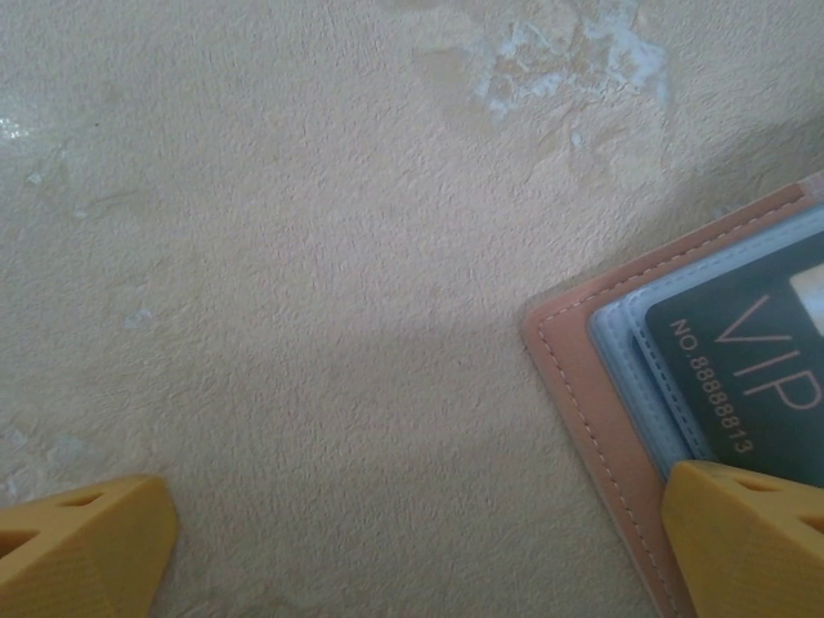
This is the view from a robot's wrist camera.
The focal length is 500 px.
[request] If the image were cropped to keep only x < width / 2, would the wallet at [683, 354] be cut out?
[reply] Yes
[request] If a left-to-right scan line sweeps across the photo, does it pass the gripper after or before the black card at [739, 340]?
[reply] Before
